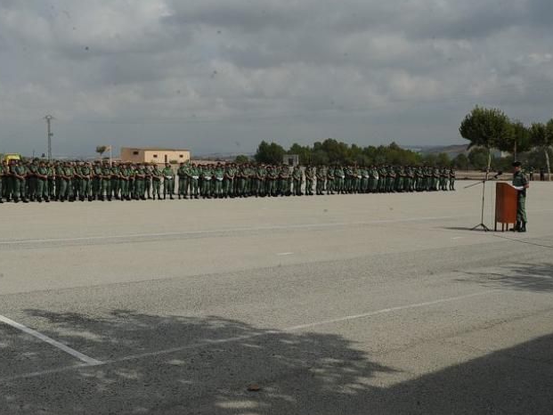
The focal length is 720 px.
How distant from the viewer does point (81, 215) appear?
21.1m

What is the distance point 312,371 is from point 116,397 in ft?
5.34

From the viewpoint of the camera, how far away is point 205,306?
27.1ft

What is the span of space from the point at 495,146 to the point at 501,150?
1.73 metres

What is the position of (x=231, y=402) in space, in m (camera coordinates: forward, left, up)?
(5.03, 0.32, -1.37)

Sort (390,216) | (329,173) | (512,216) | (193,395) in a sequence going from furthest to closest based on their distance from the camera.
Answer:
(329,173) > (390,216) > (512,216) > (193,395)

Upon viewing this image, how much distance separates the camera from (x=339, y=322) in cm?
761

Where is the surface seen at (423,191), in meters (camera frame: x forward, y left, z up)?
(43.54, -8.73, 0.93)

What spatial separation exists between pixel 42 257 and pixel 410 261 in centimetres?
632

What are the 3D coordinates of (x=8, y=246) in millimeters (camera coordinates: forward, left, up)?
(13460, 5112, -740)

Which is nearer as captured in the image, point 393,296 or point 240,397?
point 240,397

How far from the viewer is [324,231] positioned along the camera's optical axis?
17493 mm

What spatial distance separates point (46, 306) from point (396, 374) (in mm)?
4227

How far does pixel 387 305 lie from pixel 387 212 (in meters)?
16.6

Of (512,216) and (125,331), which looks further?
(512,216)

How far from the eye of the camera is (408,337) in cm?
710

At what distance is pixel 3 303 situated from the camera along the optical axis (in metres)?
8.20

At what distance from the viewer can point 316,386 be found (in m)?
5.48

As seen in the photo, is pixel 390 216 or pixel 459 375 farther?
pixel 390 216

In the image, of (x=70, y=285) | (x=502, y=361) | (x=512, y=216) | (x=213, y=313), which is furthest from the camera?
(x=512, y=216)

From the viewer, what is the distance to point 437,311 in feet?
27.6

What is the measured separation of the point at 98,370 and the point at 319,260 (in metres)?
7.07

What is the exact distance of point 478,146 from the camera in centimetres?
8059
